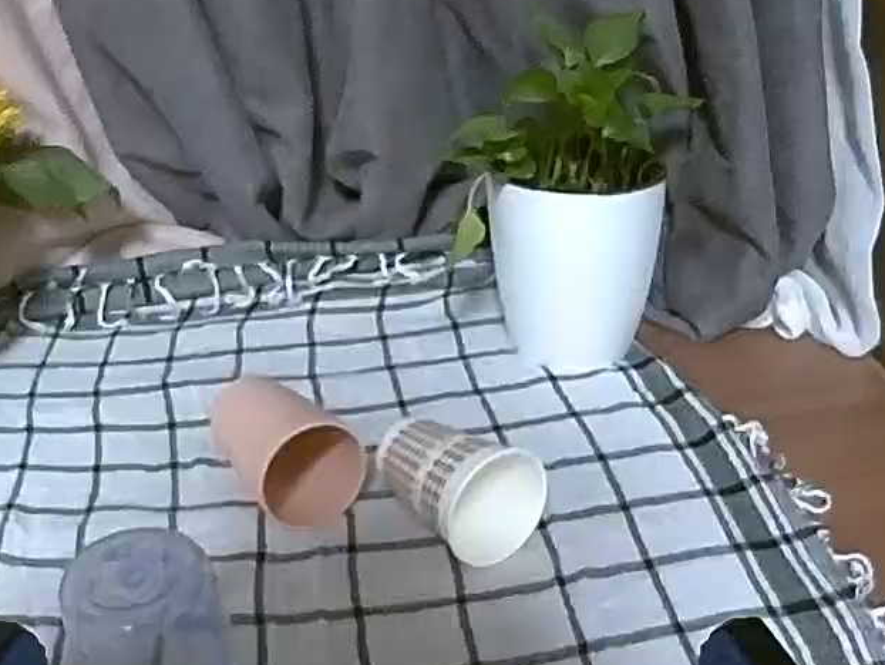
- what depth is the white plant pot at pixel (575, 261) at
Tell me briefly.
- Estimated at 25 inches.
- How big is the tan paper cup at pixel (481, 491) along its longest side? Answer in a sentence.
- It comes to about 4 inches.
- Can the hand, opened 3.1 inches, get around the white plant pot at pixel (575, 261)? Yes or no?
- No
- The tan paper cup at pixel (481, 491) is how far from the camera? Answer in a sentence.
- I'd say 20 inches.
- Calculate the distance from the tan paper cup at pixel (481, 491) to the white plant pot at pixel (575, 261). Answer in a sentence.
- It comes to 9 inches.
